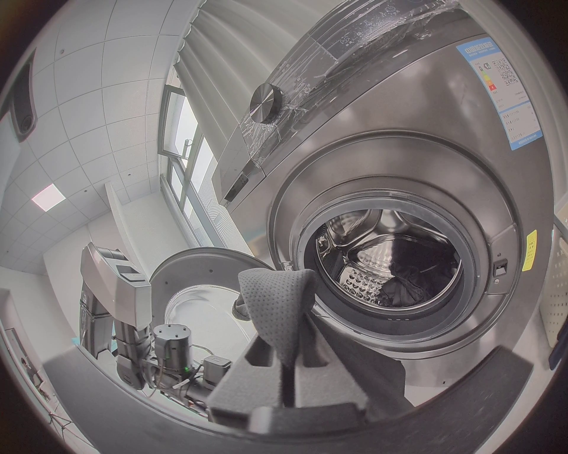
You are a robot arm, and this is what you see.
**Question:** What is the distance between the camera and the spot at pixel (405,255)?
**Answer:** I'd estimate 0.43 meters.

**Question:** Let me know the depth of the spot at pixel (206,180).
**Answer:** That's 2.02 meters.

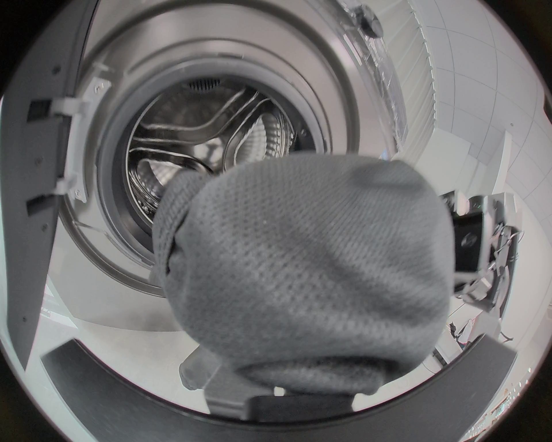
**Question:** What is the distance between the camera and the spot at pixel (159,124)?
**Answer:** I'd estimate 0.28 meters.

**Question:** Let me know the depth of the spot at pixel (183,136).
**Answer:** That's 0.32 meters.

